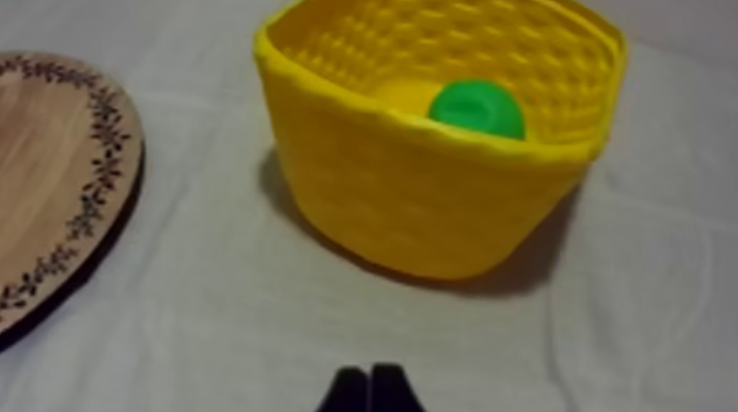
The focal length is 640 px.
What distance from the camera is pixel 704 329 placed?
341mm

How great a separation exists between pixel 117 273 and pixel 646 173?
370mm

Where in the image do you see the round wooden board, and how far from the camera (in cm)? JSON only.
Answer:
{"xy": [13, 176], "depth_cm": 36.0}

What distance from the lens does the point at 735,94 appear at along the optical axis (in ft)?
1.897

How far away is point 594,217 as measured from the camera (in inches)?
15.79

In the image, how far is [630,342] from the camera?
0.328 meters

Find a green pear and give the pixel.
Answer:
(477, 107)

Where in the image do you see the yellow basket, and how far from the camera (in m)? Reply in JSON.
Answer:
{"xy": [424, 201], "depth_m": 0.293}

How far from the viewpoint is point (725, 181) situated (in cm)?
45.8

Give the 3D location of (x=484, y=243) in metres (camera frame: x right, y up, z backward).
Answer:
(0.057, -0.019, -0.314)

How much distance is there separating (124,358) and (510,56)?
0.329 m

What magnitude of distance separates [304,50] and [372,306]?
0.153 m

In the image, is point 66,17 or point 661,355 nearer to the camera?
point 661,355

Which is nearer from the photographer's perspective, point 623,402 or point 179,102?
point 623,402

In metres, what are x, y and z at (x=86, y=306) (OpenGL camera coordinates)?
(-0.145, -0.050, -0.301)

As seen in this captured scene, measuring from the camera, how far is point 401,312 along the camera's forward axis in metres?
0.326

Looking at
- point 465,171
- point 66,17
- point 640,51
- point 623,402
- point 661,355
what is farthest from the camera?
point 640,51

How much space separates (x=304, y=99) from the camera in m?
0.282

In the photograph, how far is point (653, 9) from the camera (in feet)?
1.965

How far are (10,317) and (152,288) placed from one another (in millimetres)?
77
